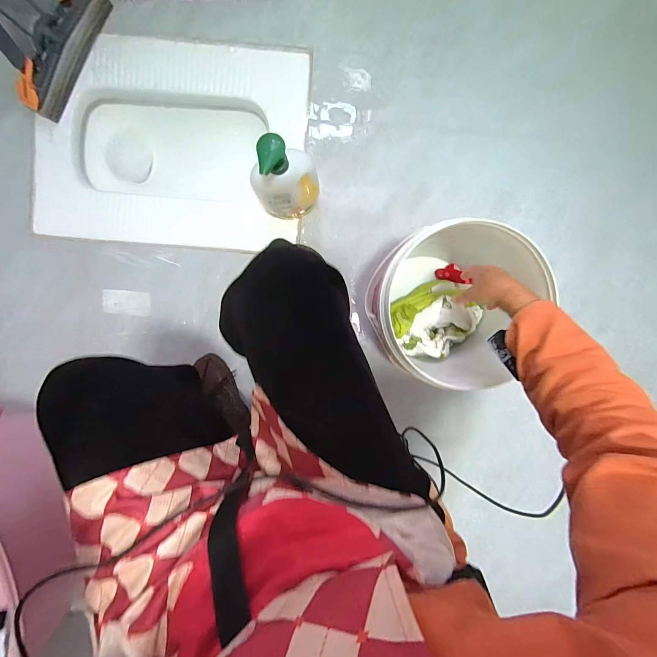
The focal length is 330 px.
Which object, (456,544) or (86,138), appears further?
(86,138)

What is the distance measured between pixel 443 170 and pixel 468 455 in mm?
694

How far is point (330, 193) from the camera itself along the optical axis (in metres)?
0.754

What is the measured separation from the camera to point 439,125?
0.759 metres

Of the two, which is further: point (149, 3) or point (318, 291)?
point (149, 3)

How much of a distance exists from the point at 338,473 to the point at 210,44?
937mm

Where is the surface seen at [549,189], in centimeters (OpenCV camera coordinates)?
(51.0, -32.0, 75.5)

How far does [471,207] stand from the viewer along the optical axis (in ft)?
2.484

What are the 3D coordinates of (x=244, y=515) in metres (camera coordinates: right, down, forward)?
(-0.087, 0.194, 0.340)

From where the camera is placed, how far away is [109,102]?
0.789 m

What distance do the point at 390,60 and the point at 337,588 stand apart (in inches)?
38.03

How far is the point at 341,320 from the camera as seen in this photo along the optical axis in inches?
13.87

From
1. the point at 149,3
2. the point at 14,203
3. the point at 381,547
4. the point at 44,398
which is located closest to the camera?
the point at 381,547

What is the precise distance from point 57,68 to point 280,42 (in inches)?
18.93

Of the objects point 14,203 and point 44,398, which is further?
point 14,203

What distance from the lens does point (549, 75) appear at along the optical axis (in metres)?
0.744

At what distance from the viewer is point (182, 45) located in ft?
2.425

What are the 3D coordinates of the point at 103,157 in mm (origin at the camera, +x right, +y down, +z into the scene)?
(-572, -434, 834)

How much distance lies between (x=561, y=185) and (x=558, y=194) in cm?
2.1

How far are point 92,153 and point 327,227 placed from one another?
61.6 centimetres

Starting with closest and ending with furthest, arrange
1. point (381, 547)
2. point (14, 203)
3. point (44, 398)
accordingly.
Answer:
point (381, 547) → point (44, 398) → point (14, 203)

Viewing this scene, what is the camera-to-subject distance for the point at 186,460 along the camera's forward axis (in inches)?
15.89

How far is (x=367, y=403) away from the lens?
354mm
